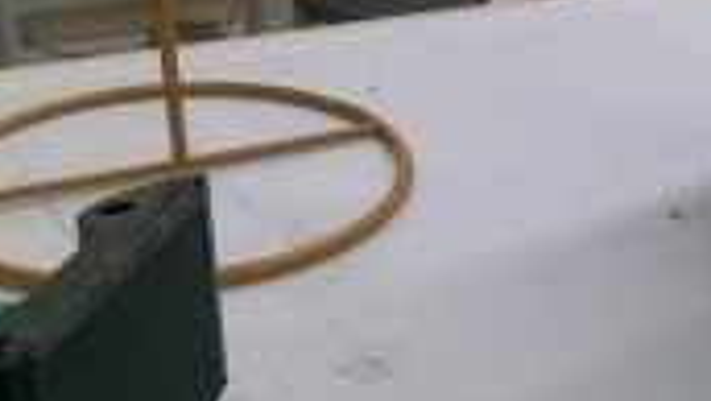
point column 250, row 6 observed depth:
214.5 cm
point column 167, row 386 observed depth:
9.1 cm
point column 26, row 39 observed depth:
247.7 cm
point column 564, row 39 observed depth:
47.1 cm
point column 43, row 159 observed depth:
33.4 cm
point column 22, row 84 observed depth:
40.3 cm
